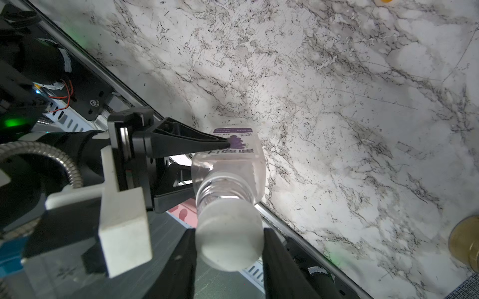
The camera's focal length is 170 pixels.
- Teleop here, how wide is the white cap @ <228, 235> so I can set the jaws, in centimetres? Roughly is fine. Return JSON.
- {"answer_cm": 4}
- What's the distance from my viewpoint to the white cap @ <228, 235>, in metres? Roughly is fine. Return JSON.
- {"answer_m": 0.08}
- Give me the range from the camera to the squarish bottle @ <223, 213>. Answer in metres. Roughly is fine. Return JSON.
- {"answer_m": 0.09}
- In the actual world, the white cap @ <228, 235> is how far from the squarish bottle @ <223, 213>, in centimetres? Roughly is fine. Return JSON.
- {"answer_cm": 1}
